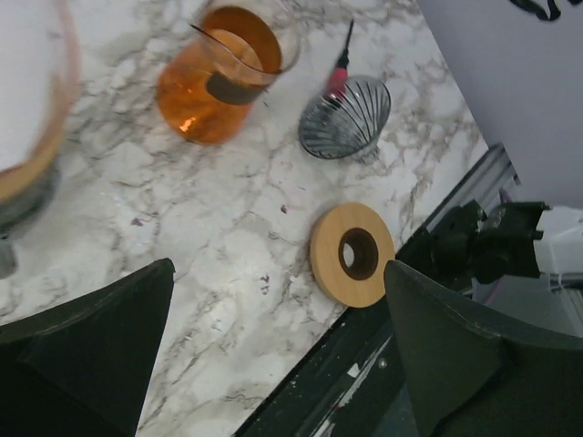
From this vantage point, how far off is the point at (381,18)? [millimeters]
547 mm
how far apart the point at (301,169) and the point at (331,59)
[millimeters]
170 mm
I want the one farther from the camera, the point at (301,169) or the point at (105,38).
The point at (301,169)
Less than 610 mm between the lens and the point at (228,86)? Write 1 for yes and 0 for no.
1
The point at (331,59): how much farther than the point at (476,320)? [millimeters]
389 mm
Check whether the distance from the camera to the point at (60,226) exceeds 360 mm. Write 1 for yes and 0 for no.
0
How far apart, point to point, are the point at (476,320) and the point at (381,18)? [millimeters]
581 mm
